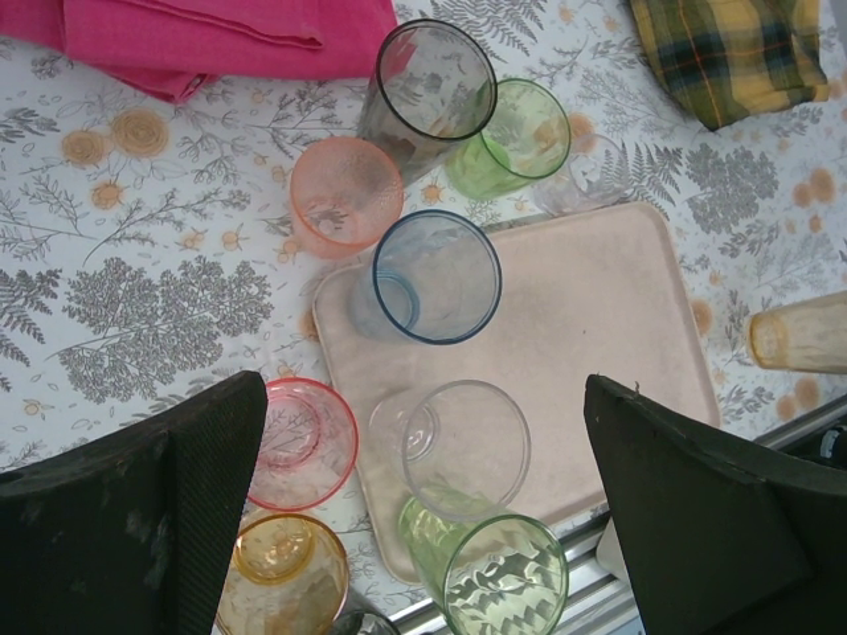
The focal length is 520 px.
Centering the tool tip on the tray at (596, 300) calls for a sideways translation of 17.2 centimetres to the right.
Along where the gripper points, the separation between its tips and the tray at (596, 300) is 26.6 centimetres.
